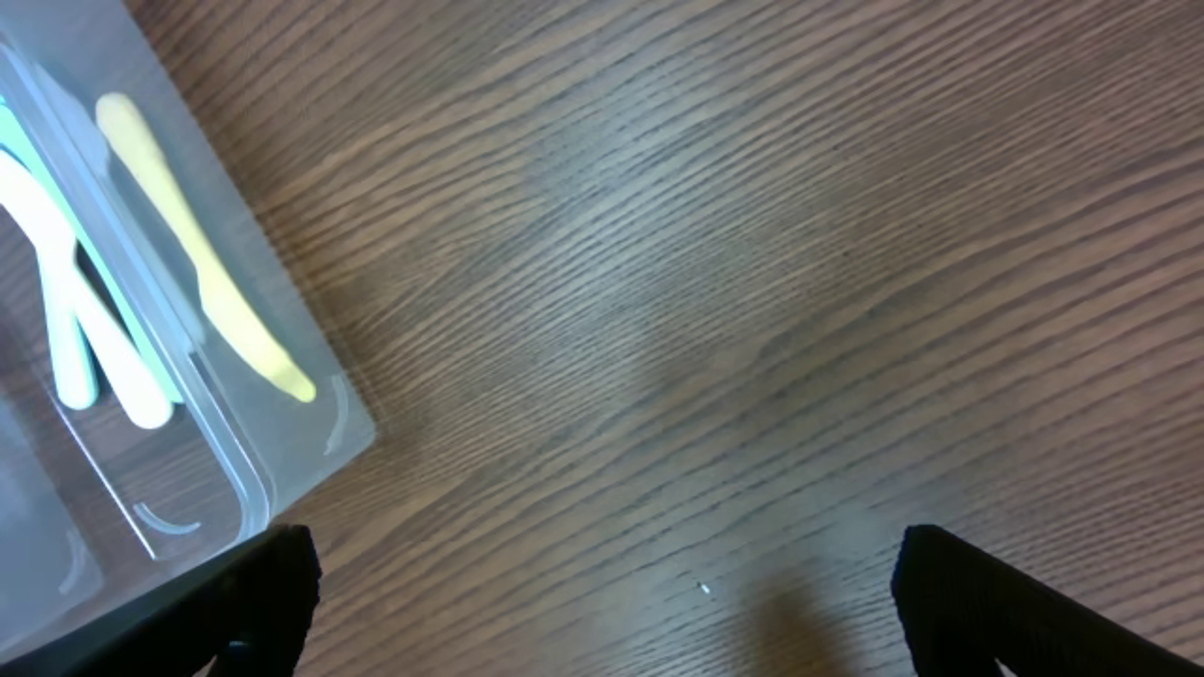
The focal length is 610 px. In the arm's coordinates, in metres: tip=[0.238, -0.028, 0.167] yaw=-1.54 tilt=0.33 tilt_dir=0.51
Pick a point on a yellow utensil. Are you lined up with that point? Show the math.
Yellow utensil: at (123, 125)
Going straight down, the gripper lands at: (660, 360)
Error right in the picture ≈ -0.260 m
Error up in the picture ≈ 0.107 m
Picture right, in the arm's axes = (cos(yaw), sin(yaw)) = (cos(-1.54), sin(-1.54)) = (0.031, -1.000)
Picture up, in the arm's axes = (-sin(yaw), cos(yaw)) = (1.000, 0.031)
Move = error right * picture right + error up * picture up = -0.260 * (0.031, -1.000) + 0.107 * (1.000, 0.031) = (0.099, 0.263) m
Target = tip + move = (0.238, -0.028) + (0.099, 0.263) = (0.337, 0.235) m
Distance to move = sqrt(0.099^2 + 0.263^2) = 0.281 m
Lined up (within 0.02 m)? 0.281 >= 0.02, so no
